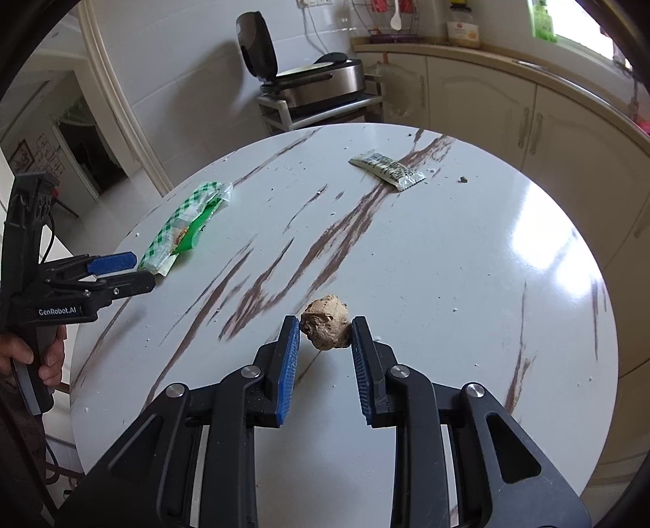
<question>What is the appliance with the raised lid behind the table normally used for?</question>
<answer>Cooking food</answer>
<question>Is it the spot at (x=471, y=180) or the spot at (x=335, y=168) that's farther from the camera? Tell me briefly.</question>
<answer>I think the spot at (x=335, y=168).</answer>
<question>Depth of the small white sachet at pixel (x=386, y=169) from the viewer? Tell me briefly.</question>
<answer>0.220 m, roughly.</answer>
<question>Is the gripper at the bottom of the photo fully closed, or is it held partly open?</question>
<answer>Partly open, around an object</answer>
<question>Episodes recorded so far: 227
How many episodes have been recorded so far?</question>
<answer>227 episodes</answer>
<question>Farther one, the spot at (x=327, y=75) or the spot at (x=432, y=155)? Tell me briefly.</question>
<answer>Farther: the spot at (x=327, y=75)</answer>
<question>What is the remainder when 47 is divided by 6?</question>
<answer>5</answer>
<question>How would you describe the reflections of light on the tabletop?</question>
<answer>There is a bright glare on the right side of the glossy tabletop.</answer>
